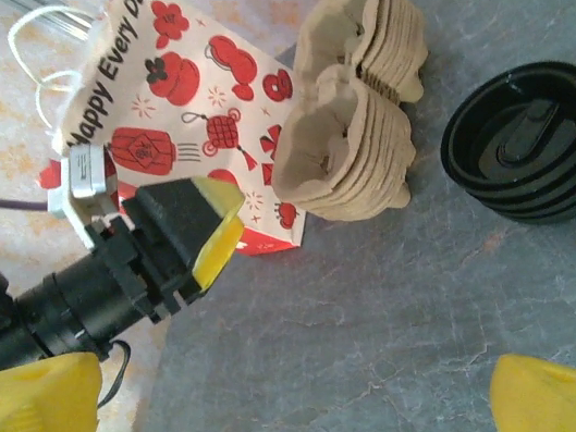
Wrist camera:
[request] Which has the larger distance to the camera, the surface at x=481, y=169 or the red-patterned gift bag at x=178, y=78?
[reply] the red-patterned gift bag at x=178, y=78
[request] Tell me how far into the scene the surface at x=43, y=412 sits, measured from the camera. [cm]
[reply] about 7.4 centimeters
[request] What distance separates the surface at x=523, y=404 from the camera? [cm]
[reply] about 8.1 centimeters
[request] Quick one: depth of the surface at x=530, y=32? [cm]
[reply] about 33.3 centimeters
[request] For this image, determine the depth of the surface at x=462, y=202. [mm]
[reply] about 335 millimeters
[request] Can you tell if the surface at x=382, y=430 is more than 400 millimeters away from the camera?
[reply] no
